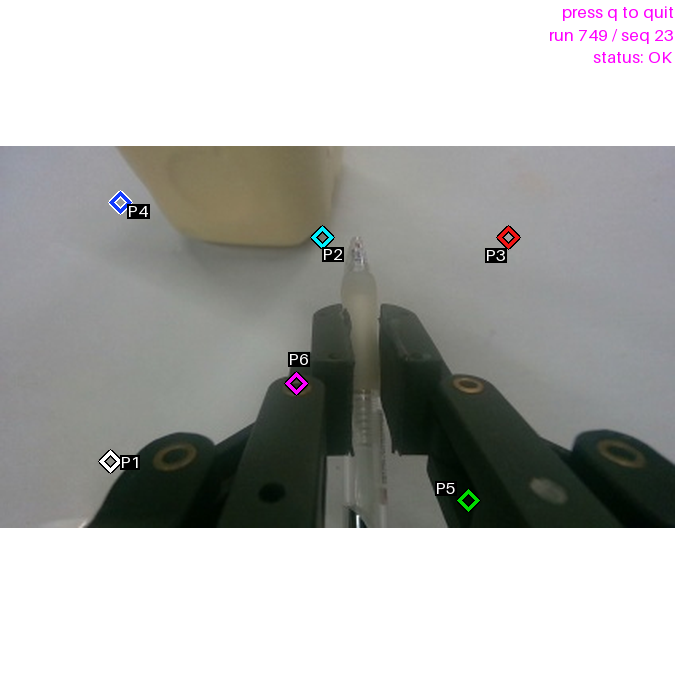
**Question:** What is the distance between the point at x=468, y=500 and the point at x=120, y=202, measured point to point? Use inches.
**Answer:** approx. 9.2 in

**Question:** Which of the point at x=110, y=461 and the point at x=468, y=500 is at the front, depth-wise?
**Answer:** the point at x=468, y=500

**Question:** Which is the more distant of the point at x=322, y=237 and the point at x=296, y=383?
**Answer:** the point at x=322, y=237

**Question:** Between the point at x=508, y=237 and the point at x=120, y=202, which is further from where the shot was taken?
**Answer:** the point at x=120, y=202

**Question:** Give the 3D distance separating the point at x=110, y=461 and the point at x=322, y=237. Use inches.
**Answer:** approx. 5.3 in

